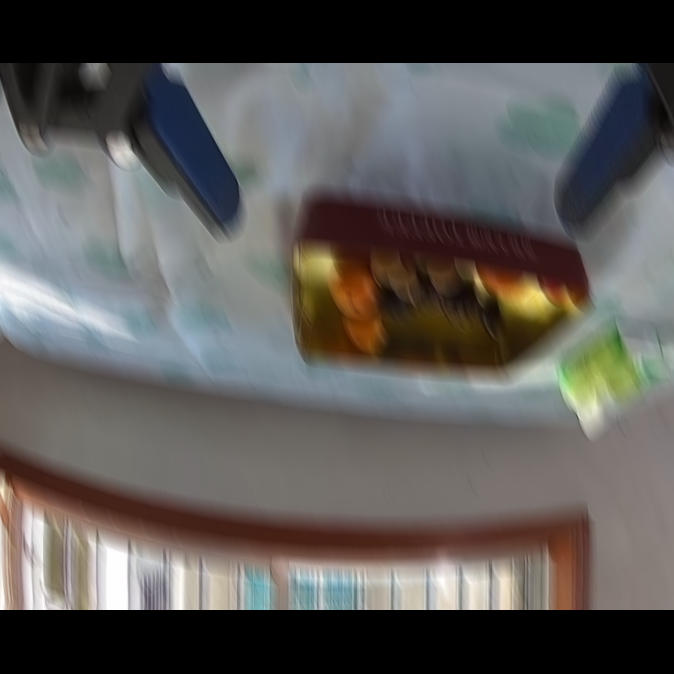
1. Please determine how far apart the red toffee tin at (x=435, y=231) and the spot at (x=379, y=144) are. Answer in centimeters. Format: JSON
{"estimate_cm": 7.4}
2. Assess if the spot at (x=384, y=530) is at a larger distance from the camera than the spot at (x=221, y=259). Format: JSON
{"estimate": true}
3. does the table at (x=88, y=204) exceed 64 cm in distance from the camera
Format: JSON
{"estimate": false}
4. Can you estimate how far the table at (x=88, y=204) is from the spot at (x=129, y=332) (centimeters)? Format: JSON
{"estimate_cm": 25.8}
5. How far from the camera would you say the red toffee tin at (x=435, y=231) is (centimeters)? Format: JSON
{"estimate_cm": 25.3}
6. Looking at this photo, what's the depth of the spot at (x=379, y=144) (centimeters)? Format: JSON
{"estimate_cm": 21.8}
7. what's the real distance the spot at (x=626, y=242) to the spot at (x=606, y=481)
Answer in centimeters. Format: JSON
{"estimate_cm": 89.9}
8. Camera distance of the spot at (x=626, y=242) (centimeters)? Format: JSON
{"estimate_cm": 24.6}
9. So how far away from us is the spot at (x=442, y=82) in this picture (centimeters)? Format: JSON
{"estimate_cm": 17.2}
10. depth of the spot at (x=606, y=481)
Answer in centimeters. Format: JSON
{"estimate_cm": 80.5}
